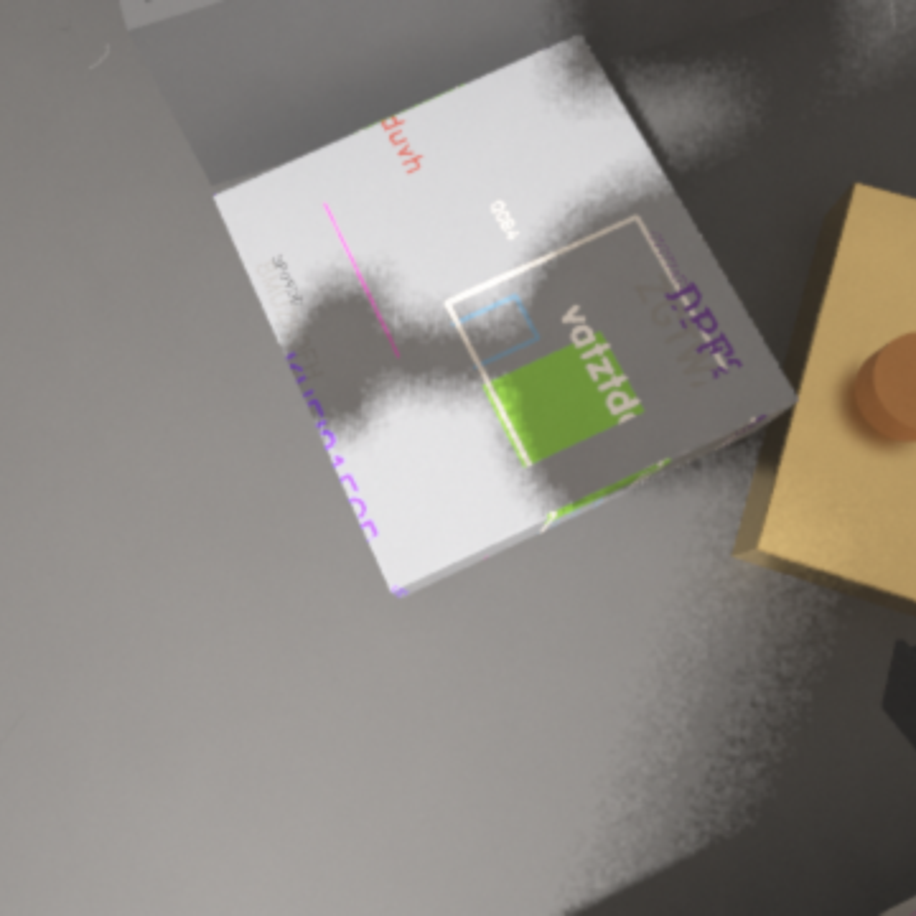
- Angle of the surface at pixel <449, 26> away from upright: 0 deg
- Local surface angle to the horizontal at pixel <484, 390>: 0 deg
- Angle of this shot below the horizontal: 78 deg
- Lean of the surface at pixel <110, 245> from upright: 90 deg
